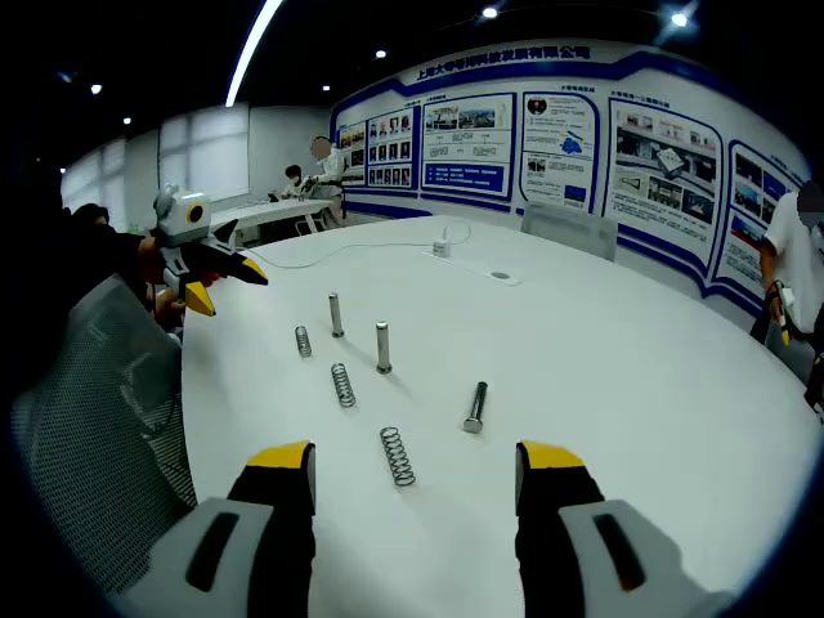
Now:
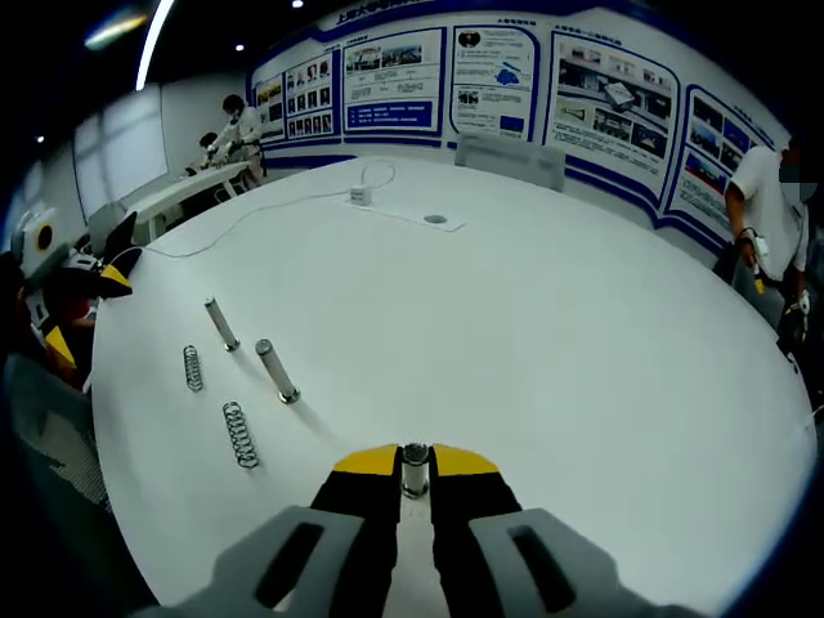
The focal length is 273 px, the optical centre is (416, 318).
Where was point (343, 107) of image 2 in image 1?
[421, 163]
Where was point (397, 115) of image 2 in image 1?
[471, 177]
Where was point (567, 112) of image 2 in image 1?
[624, 182]
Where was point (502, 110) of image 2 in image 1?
[567, 179]
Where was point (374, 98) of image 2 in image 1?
[450, 158]
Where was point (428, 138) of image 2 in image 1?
[498, 202]
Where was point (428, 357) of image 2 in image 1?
[487, 361]
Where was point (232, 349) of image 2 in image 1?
[337, 336]
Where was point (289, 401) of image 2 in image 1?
[383, 372]
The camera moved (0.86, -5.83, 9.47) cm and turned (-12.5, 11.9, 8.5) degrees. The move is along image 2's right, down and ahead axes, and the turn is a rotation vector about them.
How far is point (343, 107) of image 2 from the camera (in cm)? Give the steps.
Match in image 1: (421, 163)
Lens distortion: too large to triangulate
Depth ≈ 214.3 cm
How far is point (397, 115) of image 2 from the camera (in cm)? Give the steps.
Match in image 1: (471, 177)
Lens distortion: too large to triangulate
Depth ≈ 194.8 cm
